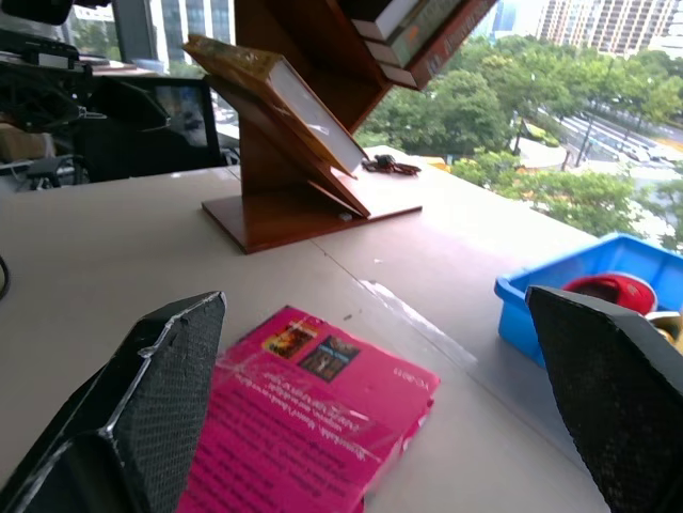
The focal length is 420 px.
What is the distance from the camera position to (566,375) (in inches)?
3.33

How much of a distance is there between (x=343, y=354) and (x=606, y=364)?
265mm

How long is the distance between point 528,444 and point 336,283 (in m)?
0.24

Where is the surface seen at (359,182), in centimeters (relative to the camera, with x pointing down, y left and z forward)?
(-13.5, -4.2, 76.8)

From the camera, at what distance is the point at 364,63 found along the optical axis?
20.13 inches

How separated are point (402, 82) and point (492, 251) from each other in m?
0.24

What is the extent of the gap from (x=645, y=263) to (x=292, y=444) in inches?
17.12

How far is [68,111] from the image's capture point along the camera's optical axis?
27.4cm

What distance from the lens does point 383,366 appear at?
0.32m

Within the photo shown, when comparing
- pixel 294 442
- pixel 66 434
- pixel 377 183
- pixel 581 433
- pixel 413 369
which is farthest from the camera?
pixel 377 183

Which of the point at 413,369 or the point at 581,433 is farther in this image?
the point at 413,369

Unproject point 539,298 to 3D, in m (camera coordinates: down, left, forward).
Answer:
(0.010, -0.047, 0.097)

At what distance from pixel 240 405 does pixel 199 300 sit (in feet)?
0.69

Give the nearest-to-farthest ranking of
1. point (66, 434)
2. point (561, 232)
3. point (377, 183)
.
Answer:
point (66, 434) < point (561, 232) < point (377, 183)

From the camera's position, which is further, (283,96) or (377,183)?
(377,183)

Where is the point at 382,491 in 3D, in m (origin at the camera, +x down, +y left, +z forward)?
(0.142, -0.028, 0.253)

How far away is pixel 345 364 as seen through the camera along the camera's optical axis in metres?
0.32

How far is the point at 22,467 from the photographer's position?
54 millimetres

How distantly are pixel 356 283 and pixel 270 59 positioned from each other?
242mm

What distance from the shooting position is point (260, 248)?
0.52 meters

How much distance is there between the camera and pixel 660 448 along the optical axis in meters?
0.06

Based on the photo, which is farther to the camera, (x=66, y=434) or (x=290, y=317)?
(x=290, y=317)

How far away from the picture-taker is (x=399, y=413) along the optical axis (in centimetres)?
27.9
